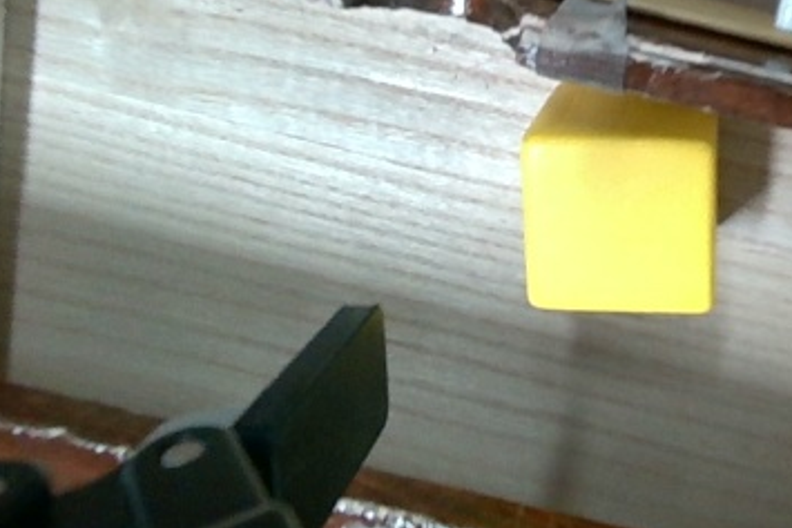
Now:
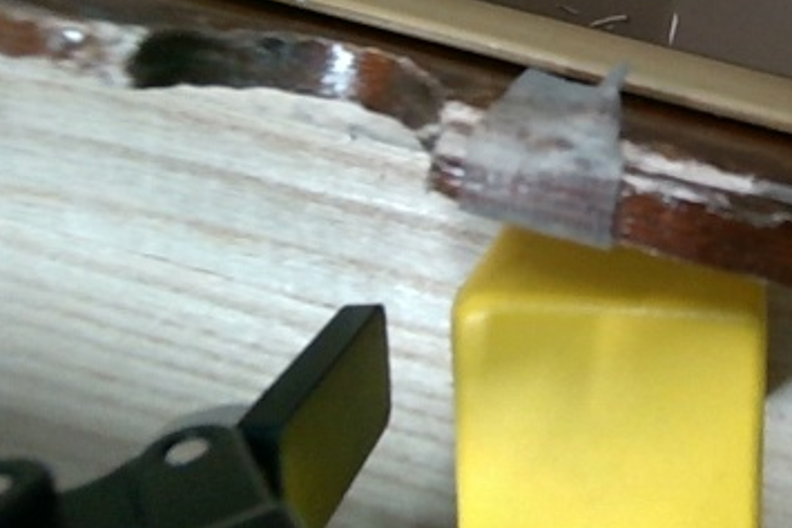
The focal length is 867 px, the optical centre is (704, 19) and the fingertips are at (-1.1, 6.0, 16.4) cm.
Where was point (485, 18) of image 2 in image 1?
out of view
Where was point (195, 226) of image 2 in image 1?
[323, 114]
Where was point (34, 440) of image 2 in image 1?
[211, 266]
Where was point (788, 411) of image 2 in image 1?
[737, 232]
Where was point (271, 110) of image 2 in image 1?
[399, 26]
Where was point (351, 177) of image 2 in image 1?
[433, 77]
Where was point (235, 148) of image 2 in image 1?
[351, 58]
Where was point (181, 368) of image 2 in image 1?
[314, 214]
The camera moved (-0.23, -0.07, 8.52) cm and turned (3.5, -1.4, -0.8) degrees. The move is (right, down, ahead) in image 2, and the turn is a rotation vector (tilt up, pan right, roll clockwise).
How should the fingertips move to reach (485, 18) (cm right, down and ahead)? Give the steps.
Match in image 1: out of view, so can't triangulate
Estimated depth ≈ 14.9 cm
Right of the camera = (x − centre x) × depth / focal length = (485 − 704) × 14.9 / 867 = -3.8 cm
Down from the camera = (y − centre y) × depth / focal length = (18 − 19) × 14.9 / 867 = 0.0 cm
From the fingertips = (right, down, depth) − fingertips = (-3.8, 0.0, 14.9) − (-1.1, 6.0, 16.4) = (-2.7, -6.0, -1.5) cm
Between the fingers? no
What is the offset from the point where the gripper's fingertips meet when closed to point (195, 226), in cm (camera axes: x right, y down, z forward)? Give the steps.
Match in image 1: (323, 114)
Lens distortion: small
Without the rotation = (323, 114) rotated by (-3.5, 1.4, 0.8) degrees = (343, 162)
Shift in x = 343 − 195 = 148 px
Pixels from centre = 343 − 704 = -361 px
Depth = (focal length × move right − pixels from centre × move ahead) / shift = (867 × (-0.23) − (-361) × 8.52) / 148 = (-199.41 − (-3075.72)) / 148 = 2876.31 / 148 = 19.4 cm
Right of the camera ≈ -11.5 cm
Down from the camera ≈ 4.7 cm
From the fingertips = (right, down, depth) − fingertips = (-11.5, 4.7, 19.4) − (-1.1, 6.0, 16.4) = (-10.4, -1.3, 3.0) cm
Between the fingers? no
